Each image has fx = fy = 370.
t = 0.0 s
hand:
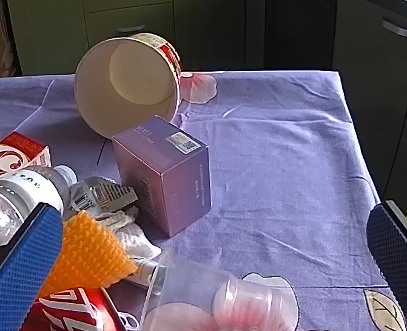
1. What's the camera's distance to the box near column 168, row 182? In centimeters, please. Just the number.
30.7
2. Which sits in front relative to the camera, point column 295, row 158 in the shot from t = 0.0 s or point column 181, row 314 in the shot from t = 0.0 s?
point column 181, row 314 in the shot from t = 0.0 s
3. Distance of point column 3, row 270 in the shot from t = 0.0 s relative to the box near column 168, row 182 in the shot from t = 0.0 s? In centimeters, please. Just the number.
22.7
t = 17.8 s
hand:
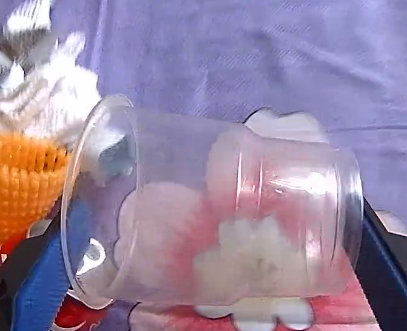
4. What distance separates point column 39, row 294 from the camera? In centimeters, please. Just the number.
8.1
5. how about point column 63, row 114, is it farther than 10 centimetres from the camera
Yes
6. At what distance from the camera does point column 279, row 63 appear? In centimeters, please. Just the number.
19.3
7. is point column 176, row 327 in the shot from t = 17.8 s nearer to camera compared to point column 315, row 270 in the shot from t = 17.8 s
No
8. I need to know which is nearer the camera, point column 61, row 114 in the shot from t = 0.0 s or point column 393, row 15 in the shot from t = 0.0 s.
point column 61, row 114 in the shot from t = 0.0 s
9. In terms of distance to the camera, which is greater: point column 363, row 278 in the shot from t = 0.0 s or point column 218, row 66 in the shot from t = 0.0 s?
point column 218, row 66 in the shot from t = 0.0 s
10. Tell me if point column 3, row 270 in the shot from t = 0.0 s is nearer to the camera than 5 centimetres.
No
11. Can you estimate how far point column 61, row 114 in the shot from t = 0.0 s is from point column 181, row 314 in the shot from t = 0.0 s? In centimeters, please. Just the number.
37.1
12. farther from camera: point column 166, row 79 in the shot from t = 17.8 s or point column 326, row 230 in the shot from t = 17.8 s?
point column 166, row 79 in the shot from t = 17.8 s
